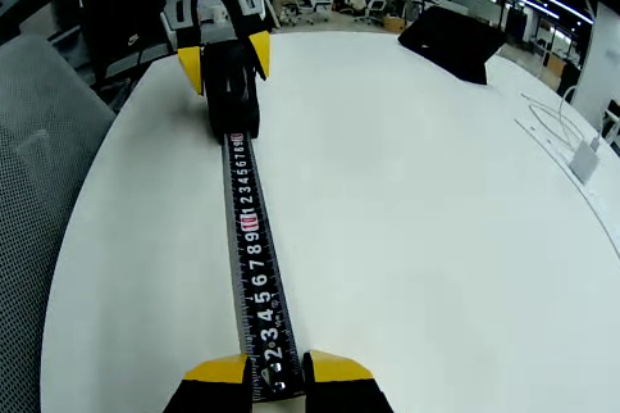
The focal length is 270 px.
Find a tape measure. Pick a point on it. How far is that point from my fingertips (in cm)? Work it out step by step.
Where the fingertips would meet: at (278, 352), depth ≈ 12.5 cm
Tape measure: at (267, 339), depth ≈ 12.5 cm
Forward = object depth - fingertip depth = 12.5 - 12.5 = 0.0 cm
Right of the fingertips ≈ -0.6 cm
Down from the fingertips ≈ -0.8 cm
Straight-line distance = sqrt(forward^2 + right^2 + down^2) = sqrt(0.0^2 + (-0.6)^2 + (-0.8)^2) = 1.0 cm
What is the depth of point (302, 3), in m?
3.342
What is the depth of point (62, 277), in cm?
16.6
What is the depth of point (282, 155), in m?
0.222
